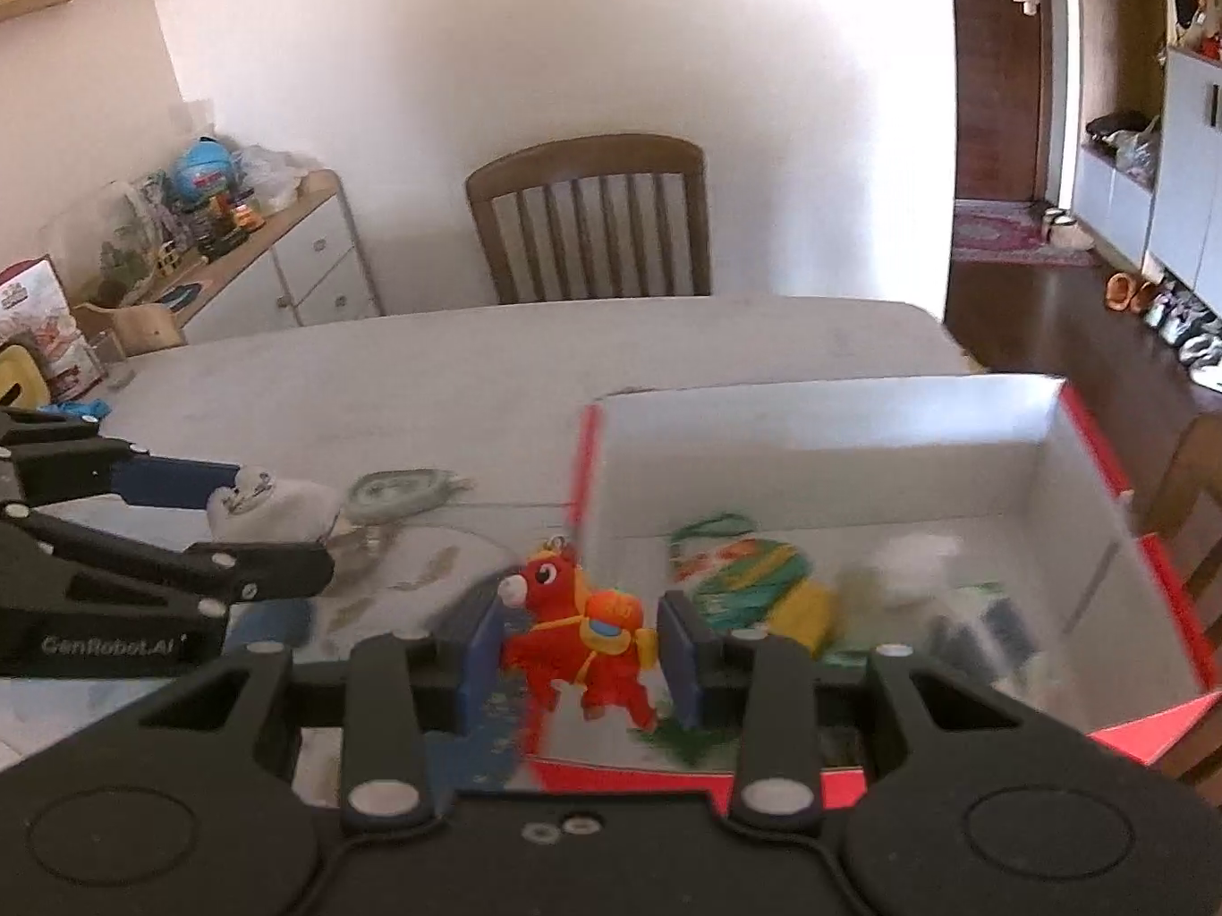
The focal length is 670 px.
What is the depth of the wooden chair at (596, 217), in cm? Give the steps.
True span ≈ 43.1 cm
Edges: (474, 223), (708, 212)
Span in pixels = √((708 - 474)² + (223 - 212)²) = 234 px
Distance from the camera = focal length · true span / span in pixels = 670 · 43.1 / 234 = 123.4 cm
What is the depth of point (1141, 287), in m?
1.705
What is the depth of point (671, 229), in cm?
119.8
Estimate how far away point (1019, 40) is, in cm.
193.2
